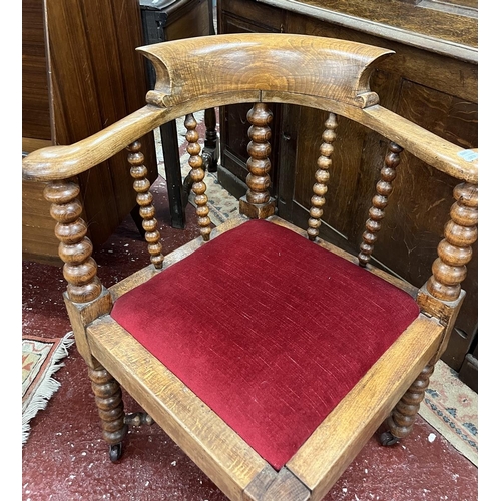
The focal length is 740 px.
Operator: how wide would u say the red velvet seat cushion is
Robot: 0.42 m
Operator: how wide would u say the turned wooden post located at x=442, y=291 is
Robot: 0.06 m
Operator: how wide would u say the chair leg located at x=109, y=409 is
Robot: 0.05 m
